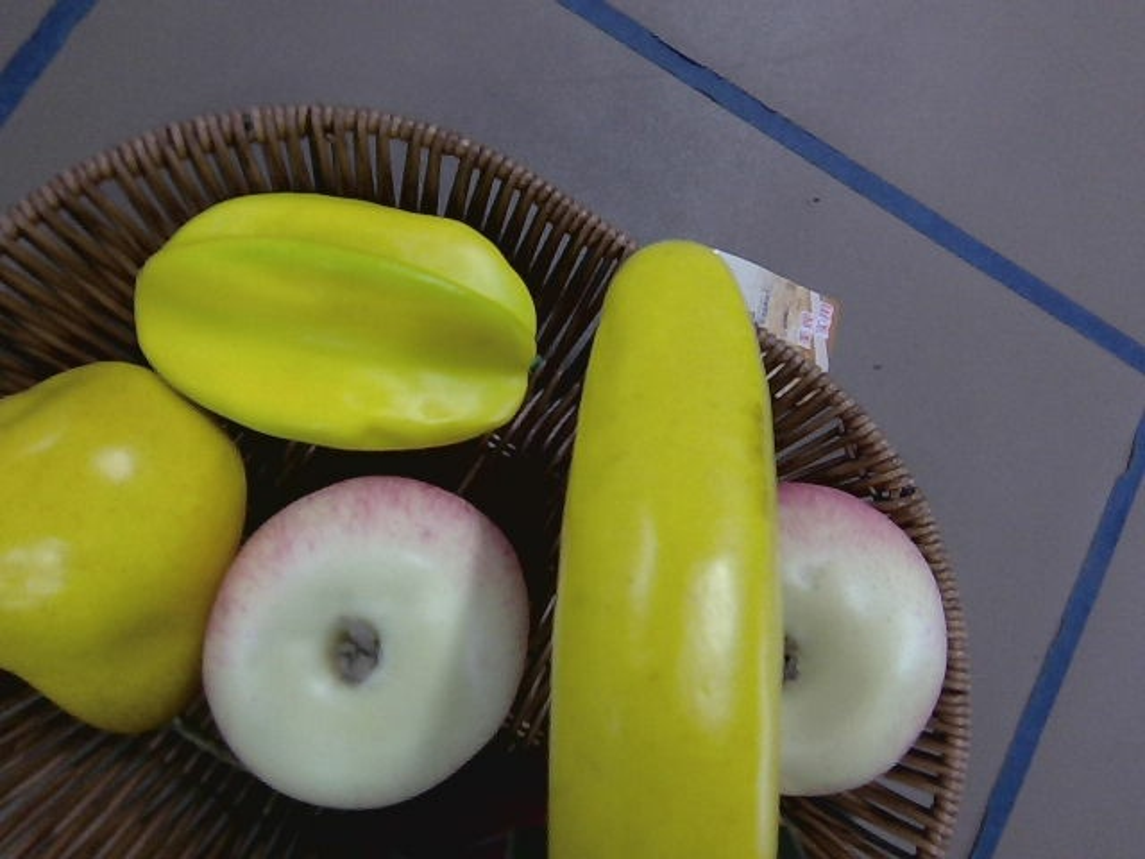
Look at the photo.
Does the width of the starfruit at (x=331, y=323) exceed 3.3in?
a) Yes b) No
b
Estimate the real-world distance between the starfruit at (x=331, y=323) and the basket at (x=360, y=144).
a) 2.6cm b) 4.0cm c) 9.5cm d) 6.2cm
d
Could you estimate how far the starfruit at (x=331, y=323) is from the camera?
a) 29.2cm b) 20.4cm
b
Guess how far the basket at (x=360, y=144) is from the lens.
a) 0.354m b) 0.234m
b
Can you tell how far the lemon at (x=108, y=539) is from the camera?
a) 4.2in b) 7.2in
b
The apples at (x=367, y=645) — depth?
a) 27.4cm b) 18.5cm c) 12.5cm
b
